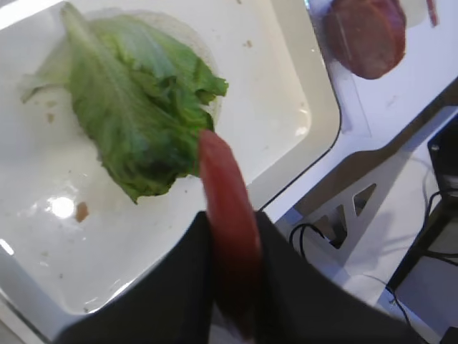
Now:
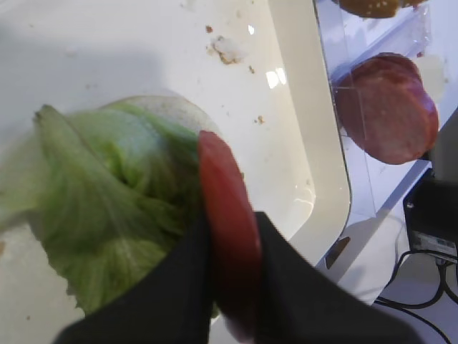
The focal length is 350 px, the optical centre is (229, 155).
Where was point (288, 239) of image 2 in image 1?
[285, 152]
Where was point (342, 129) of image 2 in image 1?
[331, 54]
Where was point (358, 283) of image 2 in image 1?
[387, 230]
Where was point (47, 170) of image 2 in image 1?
[73, 55]
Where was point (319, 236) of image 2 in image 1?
[312, 149]
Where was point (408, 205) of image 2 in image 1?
[433, 147]
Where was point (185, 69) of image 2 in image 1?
out of view
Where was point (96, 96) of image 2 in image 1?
[109, 15]
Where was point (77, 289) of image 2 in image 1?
[98, 140]
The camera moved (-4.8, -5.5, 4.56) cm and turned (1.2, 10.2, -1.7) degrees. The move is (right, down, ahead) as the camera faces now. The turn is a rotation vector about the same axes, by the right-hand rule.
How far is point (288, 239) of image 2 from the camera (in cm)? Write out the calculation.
In image 1: (285, 152)
Lens distortion: small
Without the rotation = (285, 152) rotated by (-1.2, -10.2, 1.7) degrees = (222, 160)
Parallax in y = 160 - 239 = -79 px
Pixels from centre = 160 - 155 = 5 px
Depth = (focal length · move down - pixels from centre · move ahead) / parallax = (350 · (-5.5) - 5 · 4.56) / (-79) = (-1925 - 22.8) / (-79) = -1947.8 / (-79) = 24.7 cm
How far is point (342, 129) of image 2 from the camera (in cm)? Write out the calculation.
In image 1: (331, 54)
Lens distortion: small
Without the rotation = (331, 54) rotated by (-1.2, -10.2, 1.7) degrees = (268, 67)
Parallax in x = 268 - 342 = -74 px
Pixels from centre = 268 - 229 = 39 px
Depth = (focal length · move right - pixels from centre · move ahead) / parallax = (350 · (-4.8) - 39 · 4.56) / (-74) = (-1680 - 177.84) / (-74) = -1857.84 / (-74) = 25.1 cm
